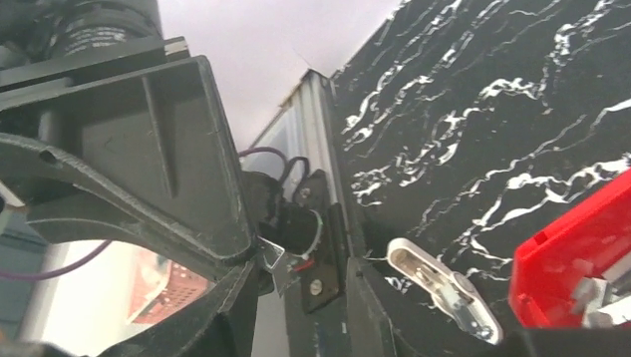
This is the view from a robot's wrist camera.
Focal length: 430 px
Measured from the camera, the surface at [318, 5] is 26.1 inches away.
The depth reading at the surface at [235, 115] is 31.8 inches.
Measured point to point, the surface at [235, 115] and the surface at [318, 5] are 10.0 inches apart.
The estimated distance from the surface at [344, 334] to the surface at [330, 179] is 8.4 inches.
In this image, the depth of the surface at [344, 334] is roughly 18.6 inches.
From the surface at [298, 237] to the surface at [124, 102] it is 15.2 inches.
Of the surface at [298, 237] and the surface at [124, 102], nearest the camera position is the surface at [124, 102].
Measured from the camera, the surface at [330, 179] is 23.6 inches away.
